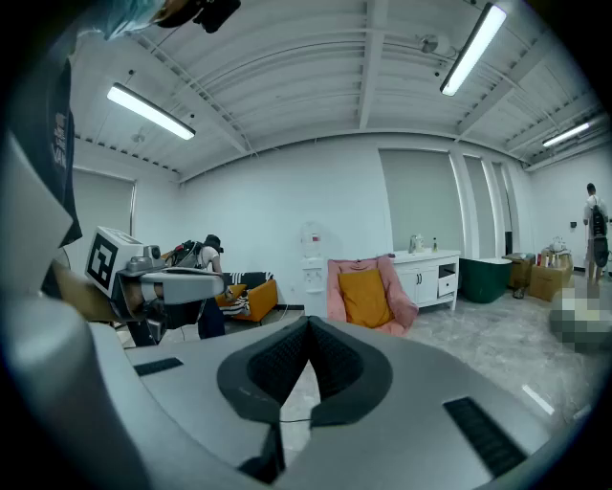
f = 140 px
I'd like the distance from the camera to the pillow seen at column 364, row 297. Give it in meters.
1.10 meters

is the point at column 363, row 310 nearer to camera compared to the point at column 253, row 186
yes

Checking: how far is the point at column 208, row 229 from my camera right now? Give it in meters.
2.48 meters

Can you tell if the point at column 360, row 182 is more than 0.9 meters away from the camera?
yes

